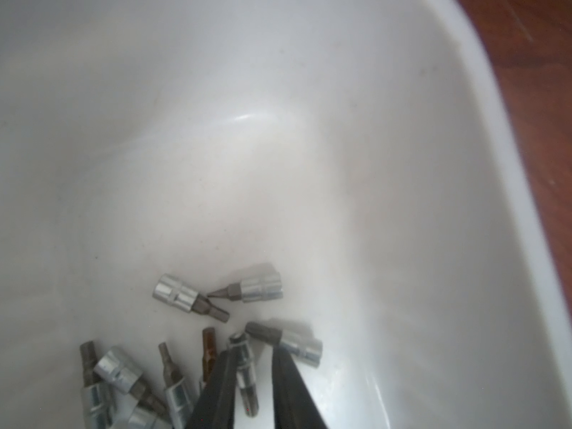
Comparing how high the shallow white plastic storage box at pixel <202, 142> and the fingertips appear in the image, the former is higher.
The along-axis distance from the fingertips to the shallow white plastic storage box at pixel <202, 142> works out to 5.8 centimetres.
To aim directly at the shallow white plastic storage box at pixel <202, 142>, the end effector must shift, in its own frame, up.
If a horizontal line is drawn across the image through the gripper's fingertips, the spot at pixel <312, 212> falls above it.
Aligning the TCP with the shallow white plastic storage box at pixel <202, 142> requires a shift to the left.
